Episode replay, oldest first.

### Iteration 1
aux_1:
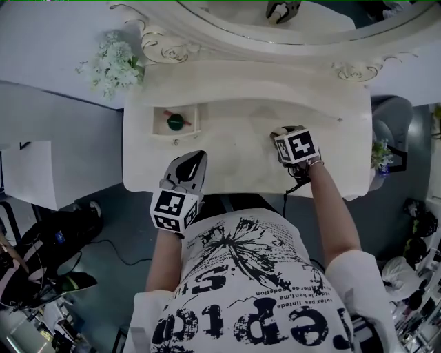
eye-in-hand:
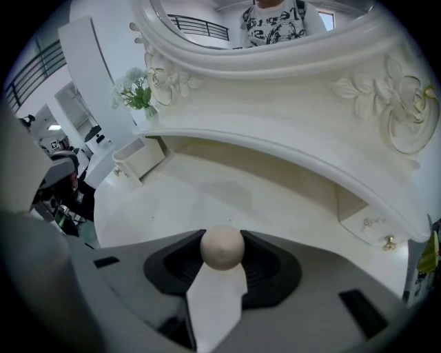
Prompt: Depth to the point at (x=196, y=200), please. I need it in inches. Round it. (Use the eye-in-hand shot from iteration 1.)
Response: 7 in


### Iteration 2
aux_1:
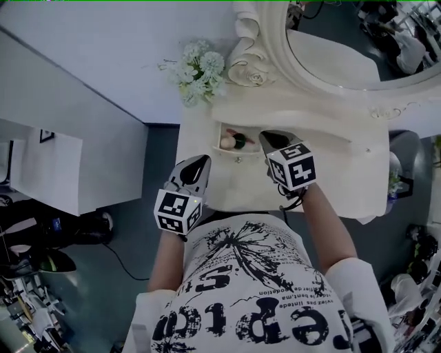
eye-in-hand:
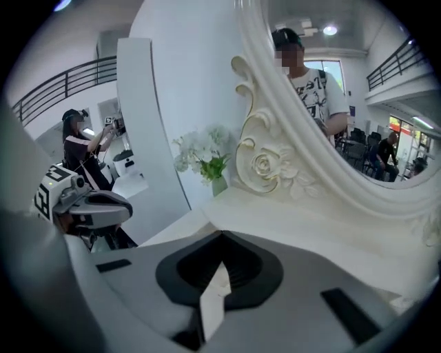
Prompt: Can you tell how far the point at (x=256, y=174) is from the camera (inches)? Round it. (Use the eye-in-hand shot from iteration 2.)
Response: 10 in

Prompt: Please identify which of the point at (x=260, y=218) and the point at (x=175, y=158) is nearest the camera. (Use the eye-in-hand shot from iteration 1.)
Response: The point at (x=260, y=218)

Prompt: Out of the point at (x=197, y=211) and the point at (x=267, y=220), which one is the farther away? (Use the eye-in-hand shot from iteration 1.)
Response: The point at (x=197, y=211)

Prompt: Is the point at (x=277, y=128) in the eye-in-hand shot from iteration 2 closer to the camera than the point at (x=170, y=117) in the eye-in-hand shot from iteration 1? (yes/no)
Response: Yes

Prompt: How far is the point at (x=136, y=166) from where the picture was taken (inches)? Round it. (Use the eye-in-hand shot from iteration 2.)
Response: 57 in

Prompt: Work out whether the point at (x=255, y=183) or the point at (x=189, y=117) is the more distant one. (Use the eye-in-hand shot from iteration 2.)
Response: The point at (x=189, y=117)

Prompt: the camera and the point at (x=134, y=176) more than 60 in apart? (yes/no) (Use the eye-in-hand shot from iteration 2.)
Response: No

